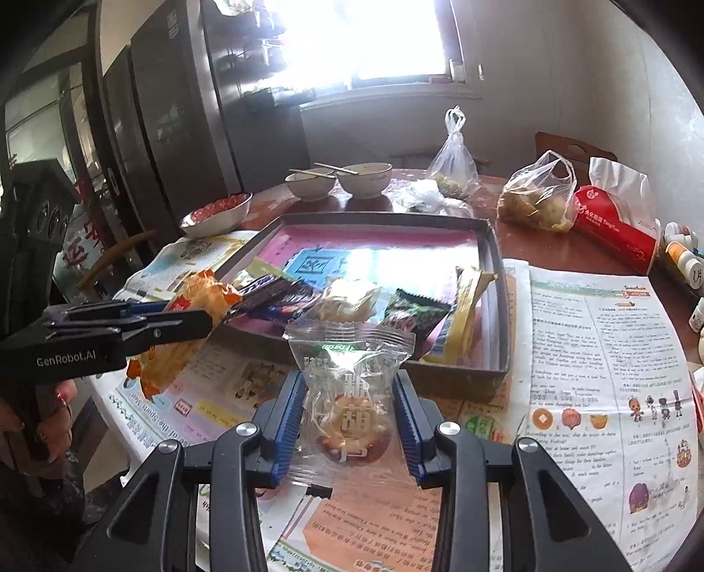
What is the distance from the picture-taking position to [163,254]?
48.9 cm

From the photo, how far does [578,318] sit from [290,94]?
121.0 cm

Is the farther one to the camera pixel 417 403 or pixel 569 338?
pixel 569 338

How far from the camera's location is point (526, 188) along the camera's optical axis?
1.109 ft

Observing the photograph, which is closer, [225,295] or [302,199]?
[225,295]

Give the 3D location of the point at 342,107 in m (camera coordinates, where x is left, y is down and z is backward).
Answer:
(0.035, -1.017, -1.092)

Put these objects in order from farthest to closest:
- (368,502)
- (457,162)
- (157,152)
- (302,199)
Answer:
1. (157,152)
2. (302,199)
3. (457,162)
4. (368,502)

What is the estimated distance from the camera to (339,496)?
139 mm

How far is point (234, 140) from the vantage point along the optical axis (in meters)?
0.821

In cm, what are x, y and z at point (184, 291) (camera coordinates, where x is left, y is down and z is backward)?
(11.5, -1.1, -16.3)

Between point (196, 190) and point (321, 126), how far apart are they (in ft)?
2.386

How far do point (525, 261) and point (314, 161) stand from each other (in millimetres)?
1360

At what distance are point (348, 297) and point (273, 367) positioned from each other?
0.094 m

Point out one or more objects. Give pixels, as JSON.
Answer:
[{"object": "newspaper-covered counter", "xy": [595, 351]}, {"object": "clear-wrapped pastry", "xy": [352, 395]}]

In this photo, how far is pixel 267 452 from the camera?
7.2 centimetres

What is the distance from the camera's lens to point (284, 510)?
5.26 inches

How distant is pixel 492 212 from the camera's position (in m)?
0.409

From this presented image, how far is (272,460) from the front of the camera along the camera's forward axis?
0.070 m
